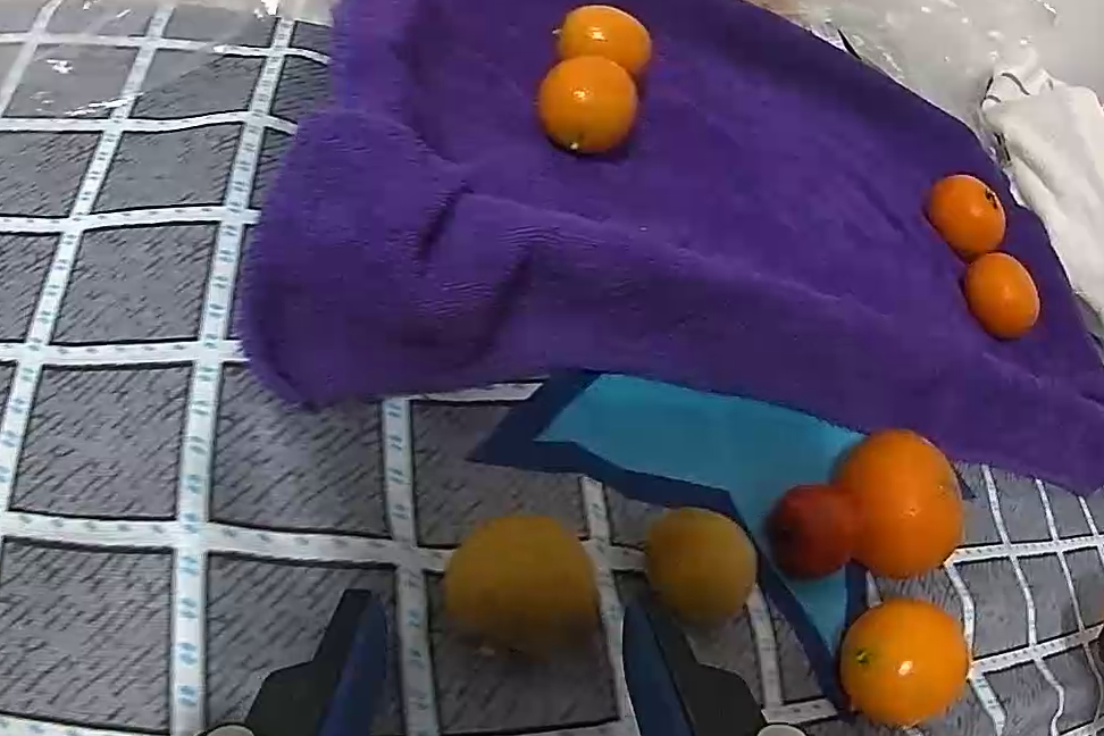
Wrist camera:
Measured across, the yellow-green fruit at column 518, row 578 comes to 2.8 cm.
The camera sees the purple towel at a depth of 16.1 cm.
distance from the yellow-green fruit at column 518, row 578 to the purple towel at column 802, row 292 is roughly 10.2 cm
